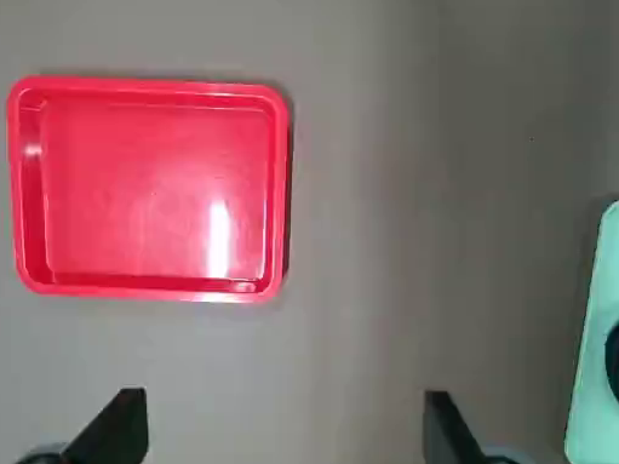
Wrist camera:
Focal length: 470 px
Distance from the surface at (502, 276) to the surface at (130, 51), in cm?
55
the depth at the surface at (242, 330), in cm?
62
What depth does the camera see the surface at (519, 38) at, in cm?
57
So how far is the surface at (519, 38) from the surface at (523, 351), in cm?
40
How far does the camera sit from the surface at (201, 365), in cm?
63
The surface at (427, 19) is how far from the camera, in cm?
57
